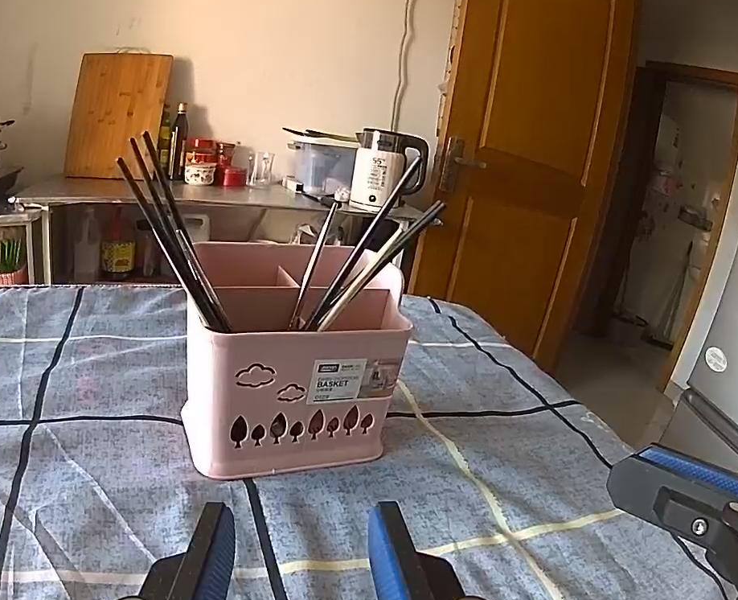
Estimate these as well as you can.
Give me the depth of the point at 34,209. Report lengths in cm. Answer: 104.6 cm
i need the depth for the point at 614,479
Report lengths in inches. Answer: 5.7 in
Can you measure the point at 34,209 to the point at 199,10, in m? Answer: 0.896 m
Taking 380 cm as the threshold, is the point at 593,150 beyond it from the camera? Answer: Nope
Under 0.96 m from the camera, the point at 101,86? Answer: Nope
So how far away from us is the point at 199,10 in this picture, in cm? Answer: 141.9 cm
